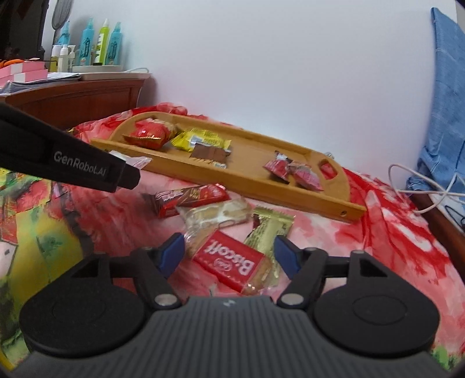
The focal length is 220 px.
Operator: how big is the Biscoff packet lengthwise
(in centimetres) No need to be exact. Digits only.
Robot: 5
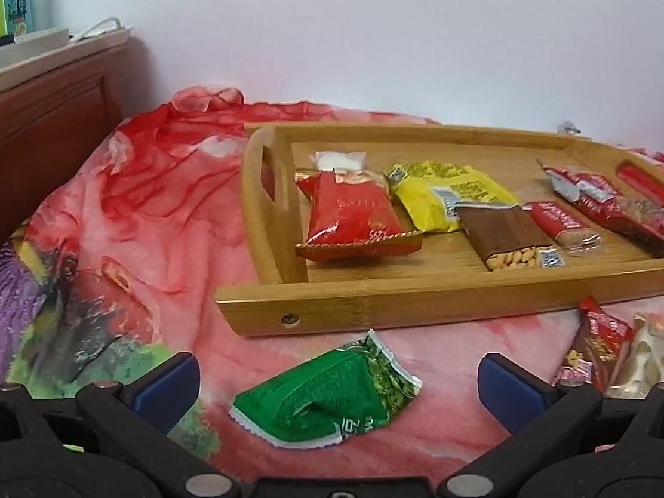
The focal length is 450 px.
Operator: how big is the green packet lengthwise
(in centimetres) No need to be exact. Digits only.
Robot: 6
